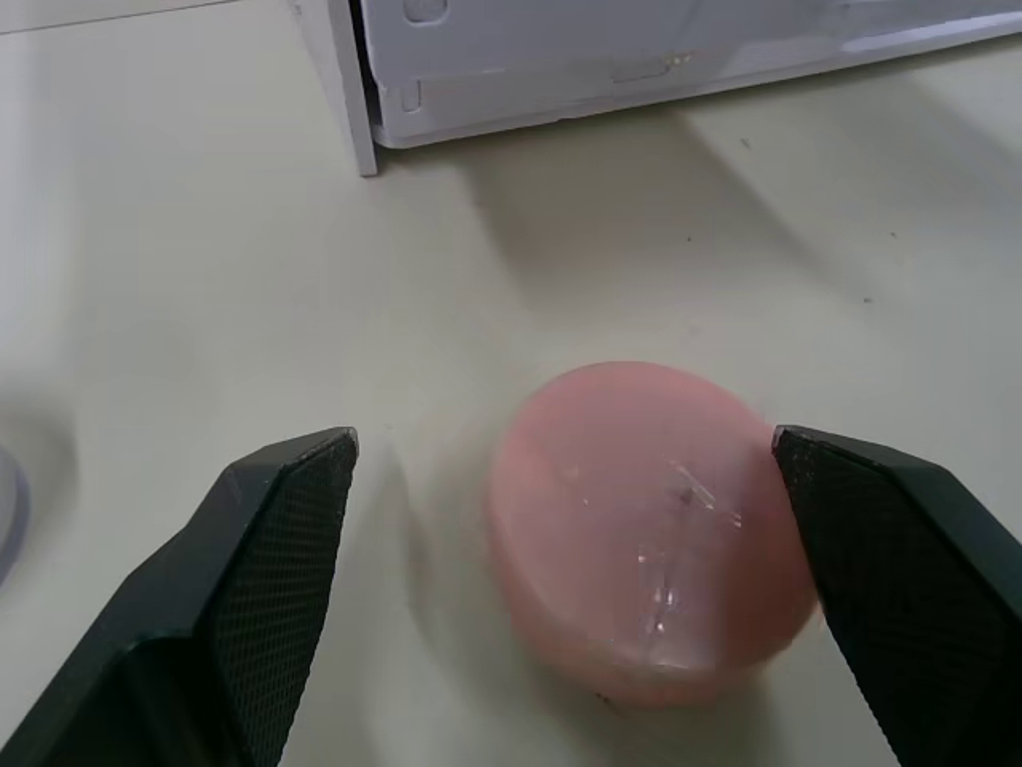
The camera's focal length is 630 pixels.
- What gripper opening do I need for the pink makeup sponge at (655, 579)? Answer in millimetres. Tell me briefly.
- To fit around the pink makeup sponge at (655, 579), the fingers should spread 45 millimeters.
